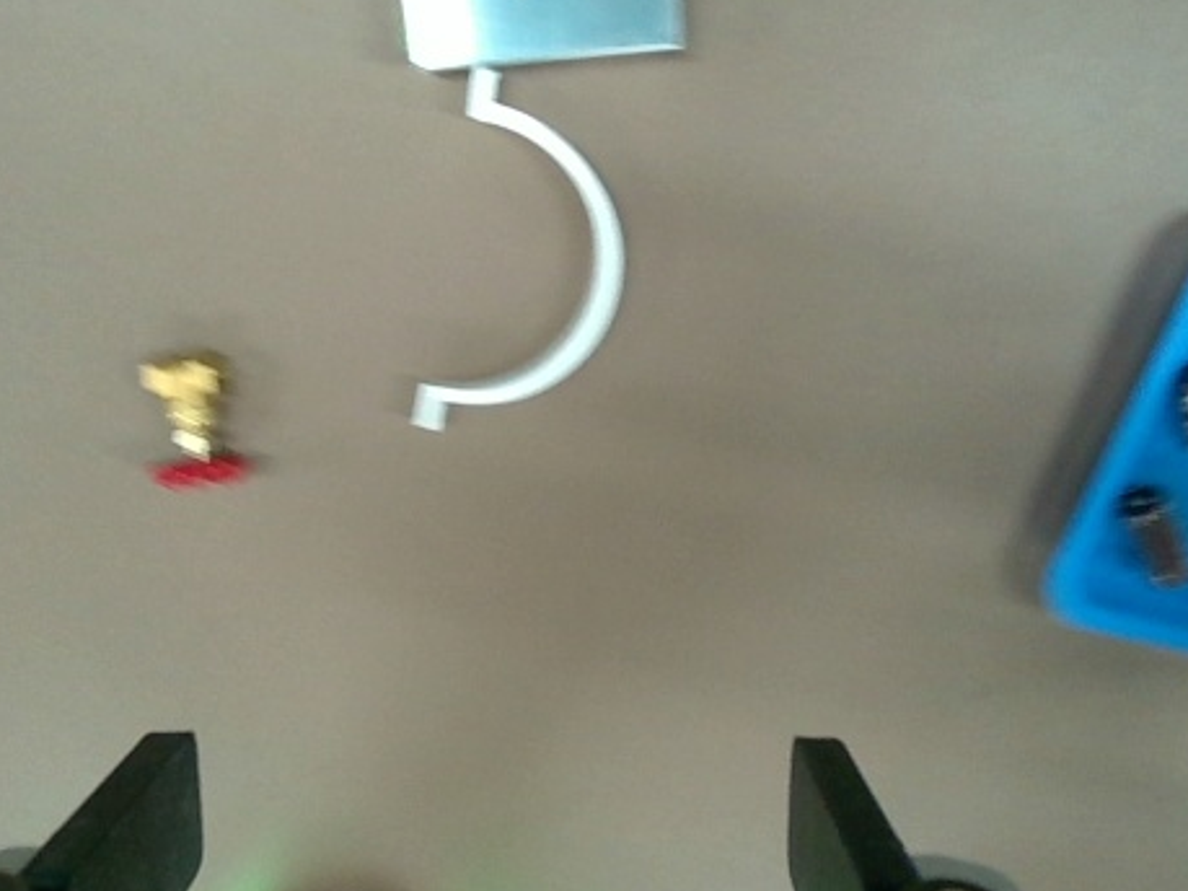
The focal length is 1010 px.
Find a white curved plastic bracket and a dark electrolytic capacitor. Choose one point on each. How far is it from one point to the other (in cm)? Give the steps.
White curved plastic bracket: at (586, 330), depth ≈ 55.3 cm
Dark electrolytic capacitor: at (1145, 506), depth ≈ 60.6 cm
Gap in the image plane ≈ 35.7 cm
Depth gap = 60.6 - 55.3 = 5.3 cm
Total distance = √(gap in the image plane² + depth gap²) = √(35.7² + 5.3²) = 36.1 cm
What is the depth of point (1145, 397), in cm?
57.4
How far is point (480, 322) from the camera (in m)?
0.57
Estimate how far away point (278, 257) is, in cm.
55.6
